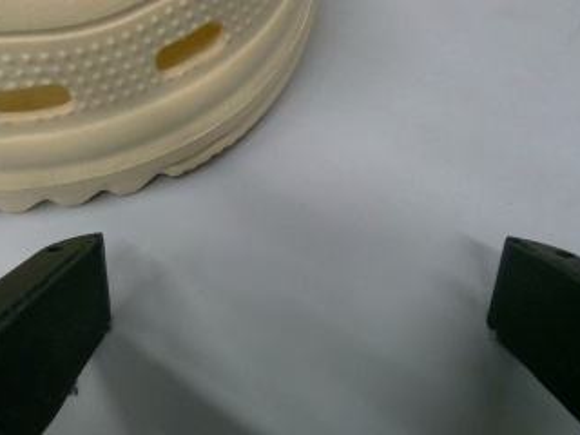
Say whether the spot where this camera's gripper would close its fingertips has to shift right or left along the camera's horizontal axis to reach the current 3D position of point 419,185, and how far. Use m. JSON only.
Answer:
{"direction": "right", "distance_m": 0.039}

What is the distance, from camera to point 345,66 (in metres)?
0.14

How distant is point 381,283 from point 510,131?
0.226 feet

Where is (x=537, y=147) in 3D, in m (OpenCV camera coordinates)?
(0.077, -0.022, 0.129)

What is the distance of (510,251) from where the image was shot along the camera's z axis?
0.08 metres

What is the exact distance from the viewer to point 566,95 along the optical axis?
0.457 feet

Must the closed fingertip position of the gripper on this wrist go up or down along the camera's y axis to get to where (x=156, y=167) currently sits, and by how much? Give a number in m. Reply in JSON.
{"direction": "up", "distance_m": 0.020}

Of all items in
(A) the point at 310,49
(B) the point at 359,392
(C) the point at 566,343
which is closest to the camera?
(C) the point at 566,343

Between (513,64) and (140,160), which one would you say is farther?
(513,64)

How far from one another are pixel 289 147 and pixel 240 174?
1.8cm

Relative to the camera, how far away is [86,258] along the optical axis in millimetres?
72

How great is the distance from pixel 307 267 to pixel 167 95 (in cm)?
5.8

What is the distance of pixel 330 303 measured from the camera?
0.10 m

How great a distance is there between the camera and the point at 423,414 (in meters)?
0.10

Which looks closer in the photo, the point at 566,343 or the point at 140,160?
the point at 566,343

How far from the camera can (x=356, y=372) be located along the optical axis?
9.8 centimetres

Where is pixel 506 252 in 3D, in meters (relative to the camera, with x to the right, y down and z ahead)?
(0.044, 0.007, 0.083)

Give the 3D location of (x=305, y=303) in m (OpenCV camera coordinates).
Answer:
(0.004, 0.023, 0.104)

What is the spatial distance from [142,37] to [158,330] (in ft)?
0.23

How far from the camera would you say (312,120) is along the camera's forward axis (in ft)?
0.43

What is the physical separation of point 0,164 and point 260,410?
0.09m

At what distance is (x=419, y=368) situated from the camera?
3.89 inches

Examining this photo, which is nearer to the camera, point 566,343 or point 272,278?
point 566,343

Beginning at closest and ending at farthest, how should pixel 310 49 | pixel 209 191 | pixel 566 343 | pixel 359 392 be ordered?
pixel 566 343
pixel 359 392
pixel 209 191
pixel 310 49

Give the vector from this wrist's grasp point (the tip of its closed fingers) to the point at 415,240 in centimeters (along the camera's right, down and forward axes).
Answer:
(3.5, 0.0, 0.1)

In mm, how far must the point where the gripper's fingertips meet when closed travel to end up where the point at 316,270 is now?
12

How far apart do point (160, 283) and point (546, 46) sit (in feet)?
0.52
